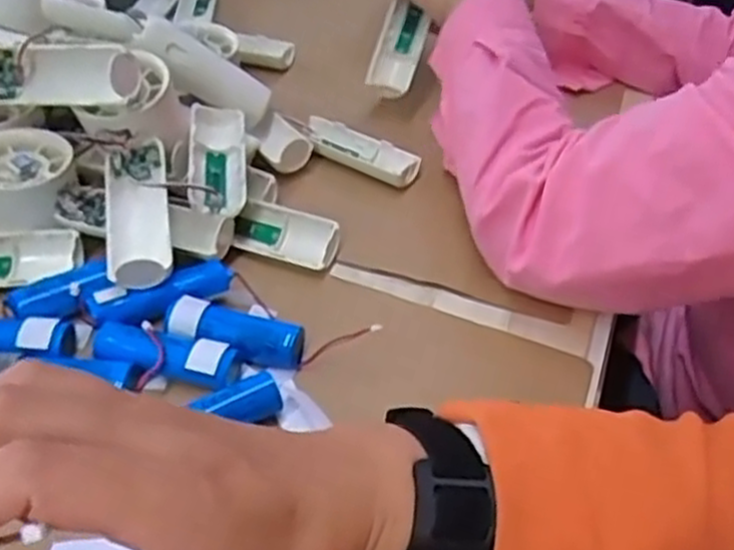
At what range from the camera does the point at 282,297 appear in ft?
1.618

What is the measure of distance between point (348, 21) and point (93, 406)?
2.025 ft

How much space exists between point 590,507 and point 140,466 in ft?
0.547

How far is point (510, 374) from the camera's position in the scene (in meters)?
0.460

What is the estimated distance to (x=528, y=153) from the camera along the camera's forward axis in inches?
17.14

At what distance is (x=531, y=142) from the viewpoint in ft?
1.437

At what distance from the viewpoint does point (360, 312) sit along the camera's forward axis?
0.480m

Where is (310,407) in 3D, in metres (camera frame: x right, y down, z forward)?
(-0.028, 0.067, 0.408)

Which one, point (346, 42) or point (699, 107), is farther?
point (346, 42)

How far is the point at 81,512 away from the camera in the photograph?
21.5 cm

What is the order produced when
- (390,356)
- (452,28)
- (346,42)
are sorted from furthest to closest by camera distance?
(346,42)
(452,28)
(390,356)

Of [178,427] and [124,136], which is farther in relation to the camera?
[124,136]

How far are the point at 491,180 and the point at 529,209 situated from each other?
0.031m

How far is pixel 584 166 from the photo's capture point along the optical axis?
15.59 inches

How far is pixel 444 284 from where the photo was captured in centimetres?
48.1

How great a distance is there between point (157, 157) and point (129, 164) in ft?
0.052

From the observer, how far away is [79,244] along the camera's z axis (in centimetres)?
47.6

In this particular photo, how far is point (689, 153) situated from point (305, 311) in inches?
9.80

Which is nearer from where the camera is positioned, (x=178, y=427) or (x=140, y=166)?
(x=178, y=427)

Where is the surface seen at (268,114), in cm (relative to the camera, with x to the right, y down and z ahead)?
(-6.9, -11.5, 56.3)

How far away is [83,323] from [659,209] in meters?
0.305

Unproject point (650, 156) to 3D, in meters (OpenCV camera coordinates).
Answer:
(0.140, -0.059, 0.368)

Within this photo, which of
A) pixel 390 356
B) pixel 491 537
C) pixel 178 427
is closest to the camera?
pixel 178 427
